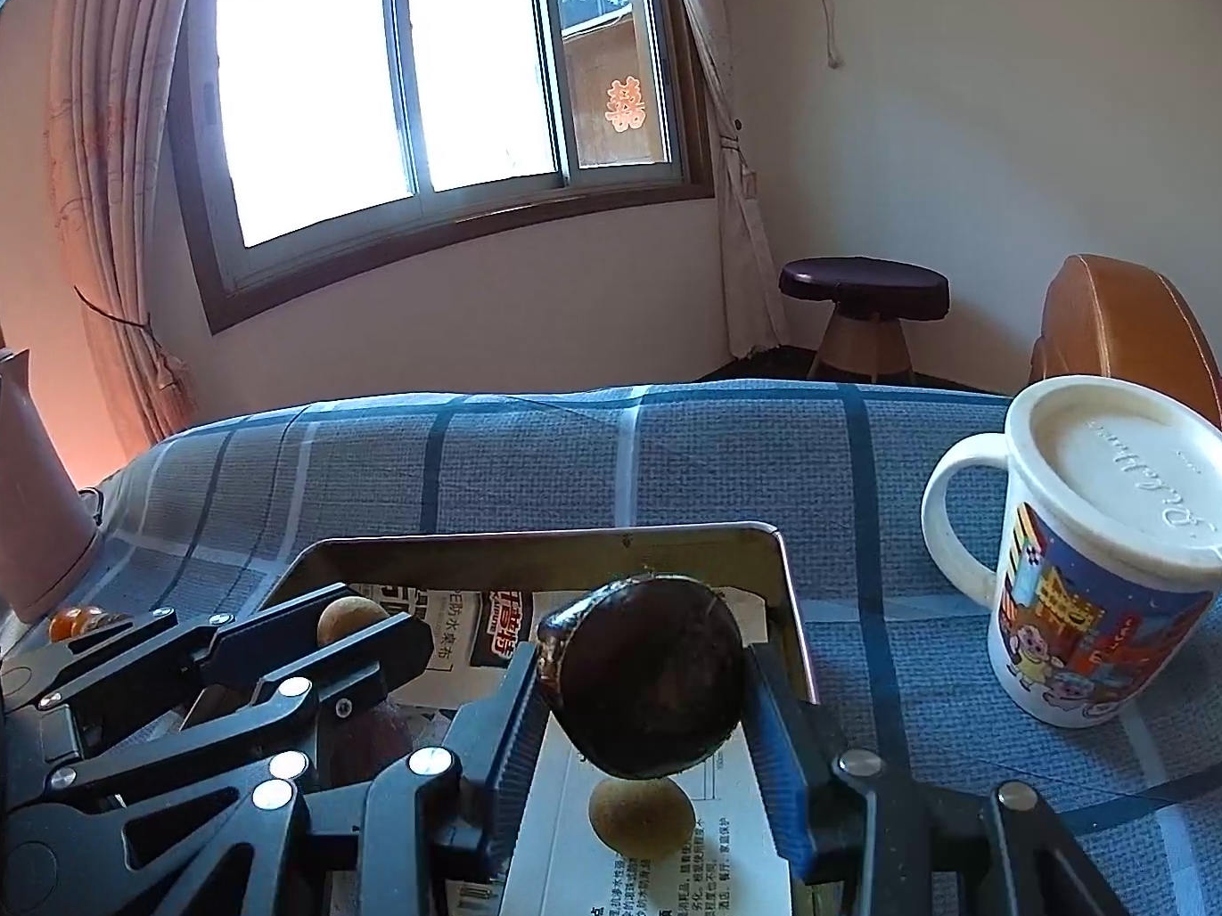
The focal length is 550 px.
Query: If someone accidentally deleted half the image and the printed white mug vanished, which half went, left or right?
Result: right
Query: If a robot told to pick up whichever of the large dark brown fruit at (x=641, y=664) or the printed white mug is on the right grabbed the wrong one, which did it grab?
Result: the large dark brown fruit
